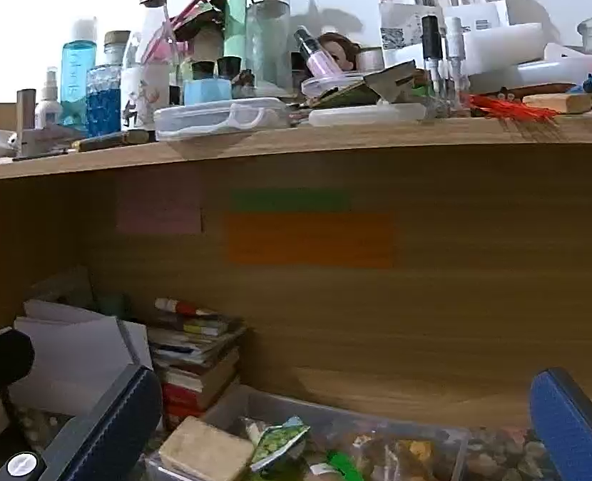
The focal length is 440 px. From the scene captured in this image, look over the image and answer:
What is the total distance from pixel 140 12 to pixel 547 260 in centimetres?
47.1

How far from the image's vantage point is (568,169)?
1.259ft

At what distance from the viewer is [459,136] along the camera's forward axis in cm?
22.4

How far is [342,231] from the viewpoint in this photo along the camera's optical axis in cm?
48.7

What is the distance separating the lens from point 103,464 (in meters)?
0.071

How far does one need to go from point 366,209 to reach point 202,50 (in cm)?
26.8

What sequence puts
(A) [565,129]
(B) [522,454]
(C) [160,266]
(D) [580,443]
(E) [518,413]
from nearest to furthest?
(D) [580,443], (A) [565,129], (B) [522,454], (E) [518,413], (C) [160,266]

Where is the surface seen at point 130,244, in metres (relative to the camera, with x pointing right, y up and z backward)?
(-0.236, -0.005, -0.598)

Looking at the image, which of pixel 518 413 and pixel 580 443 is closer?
pixel 580 443

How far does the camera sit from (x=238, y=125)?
0.266m

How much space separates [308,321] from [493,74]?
1.174ft

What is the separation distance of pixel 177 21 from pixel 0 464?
0.554 meters

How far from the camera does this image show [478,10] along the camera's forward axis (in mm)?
348

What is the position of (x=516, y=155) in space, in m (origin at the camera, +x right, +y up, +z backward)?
(0.221, 0.088, -0.402)

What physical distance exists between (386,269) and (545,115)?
0.294 metres

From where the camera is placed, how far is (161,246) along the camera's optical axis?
0.579 metres

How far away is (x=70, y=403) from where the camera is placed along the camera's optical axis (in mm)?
478

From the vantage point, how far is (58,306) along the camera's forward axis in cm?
50.4

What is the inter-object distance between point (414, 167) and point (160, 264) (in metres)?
0.358

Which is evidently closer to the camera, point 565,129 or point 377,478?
point 565,129

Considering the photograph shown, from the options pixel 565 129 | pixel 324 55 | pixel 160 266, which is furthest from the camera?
pixel 160 266

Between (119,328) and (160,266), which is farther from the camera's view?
(160,266)

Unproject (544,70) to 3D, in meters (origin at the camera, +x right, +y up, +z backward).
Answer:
(0.162, 0.115, -0.244)
